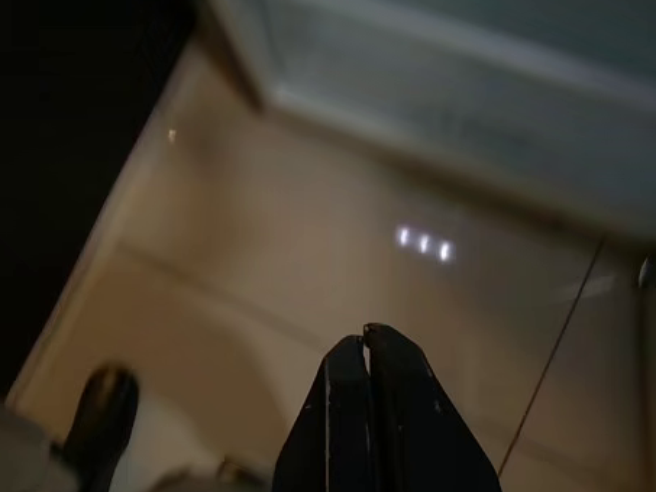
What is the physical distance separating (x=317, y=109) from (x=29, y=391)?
48.6 centimetres

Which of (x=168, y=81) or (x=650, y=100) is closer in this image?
(x=650, y=100)

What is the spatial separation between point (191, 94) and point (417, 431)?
0.75 m

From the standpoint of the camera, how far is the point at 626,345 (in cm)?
64.0

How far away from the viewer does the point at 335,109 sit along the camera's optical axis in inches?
25.34

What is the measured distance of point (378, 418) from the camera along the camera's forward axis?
81 millimetres

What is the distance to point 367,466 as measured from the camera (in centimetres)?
7.2

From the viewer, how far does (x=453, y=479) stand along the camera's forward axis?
0.07m

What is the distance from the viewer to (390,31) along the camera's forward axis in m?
0.44

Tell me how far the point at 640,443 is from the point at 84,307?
2.138 feet

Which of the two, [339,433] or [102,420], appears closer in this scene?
[339,433]

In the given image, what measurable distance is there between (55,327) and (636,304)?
680mm

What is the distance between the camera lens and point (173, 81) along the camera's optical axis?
75.2cm

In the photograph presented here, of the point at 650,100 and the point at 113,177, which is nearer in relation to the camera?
the point at 650,100

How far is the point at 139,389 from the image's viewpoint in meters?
0.70

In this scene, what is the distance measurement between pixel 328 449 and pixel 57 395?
0.73 meters

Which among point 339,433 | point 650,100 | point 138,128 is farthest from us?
point 138,128

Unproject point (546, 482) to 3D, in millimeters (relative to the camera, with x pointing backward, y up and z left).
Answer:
(-622, -250, -231)

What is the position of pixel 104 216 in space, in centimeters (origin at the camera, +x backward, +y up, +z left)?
(-73.9, 3.8, 28.4)

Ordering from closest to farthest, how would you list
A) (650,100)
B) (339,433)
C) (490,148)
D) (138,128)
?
1. (339,433)
2. (650,100)
3. (490,148)
4. (138,128)

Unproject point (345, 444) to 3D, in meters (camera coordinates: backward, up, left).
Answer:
(-0.075, -0.025, -0.002)

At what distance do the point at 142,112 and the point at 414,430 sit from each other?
0.73 m

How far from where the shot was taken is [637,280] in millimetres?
651
